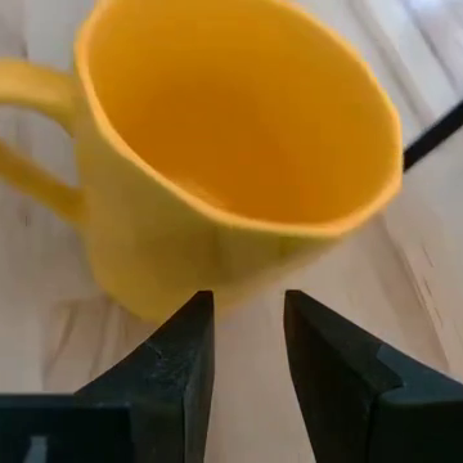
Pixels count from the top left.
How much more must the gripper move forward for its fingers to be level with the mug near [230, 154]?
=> 6.8 cm in the pointing direction.
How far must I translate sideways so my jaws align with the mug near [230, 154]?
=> I'd say 0.4 cm to the left.
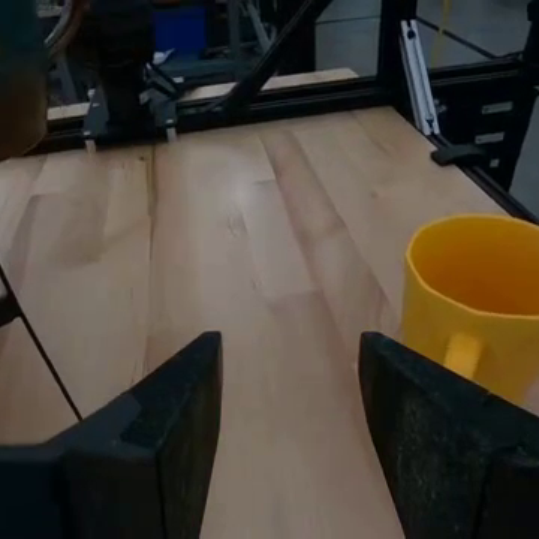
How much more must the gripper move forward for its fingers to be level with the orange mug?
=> 17.8 cm in the pointing direction.
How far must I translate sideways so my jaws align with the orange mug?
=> I'd say 14.0 cm to the right.
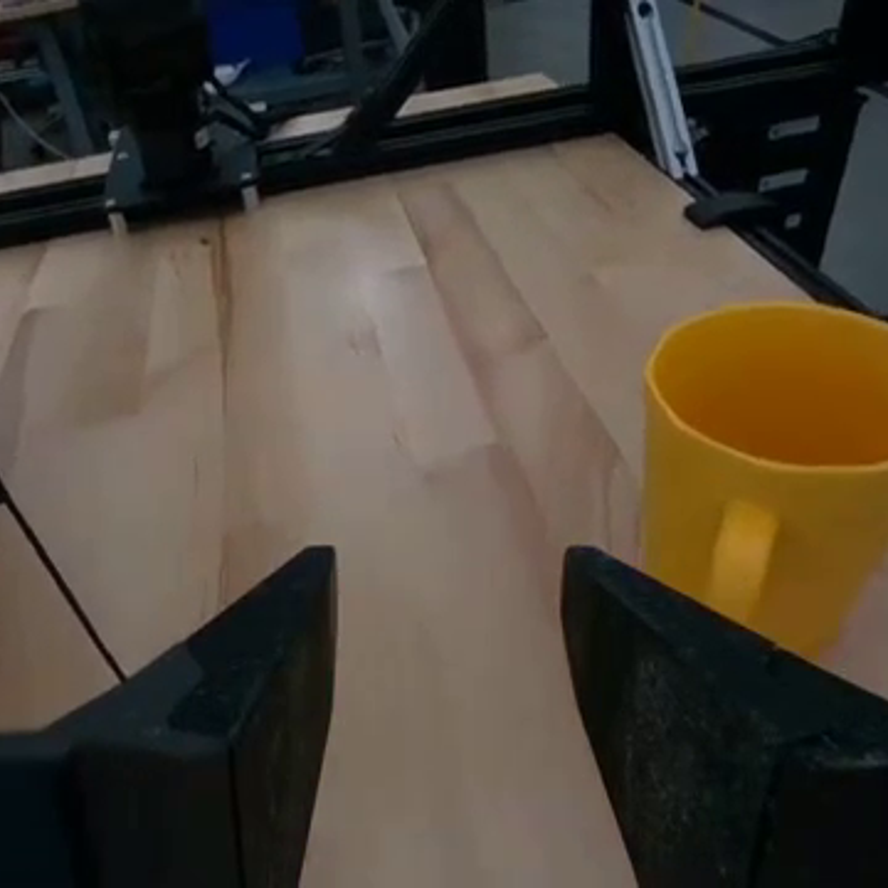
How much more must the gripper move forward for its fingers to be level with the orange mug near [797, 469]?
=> 10.2 cm in the pointing direction.
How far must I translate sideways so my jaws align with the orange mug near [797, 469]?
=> I'd say 9.8 cm to the right.
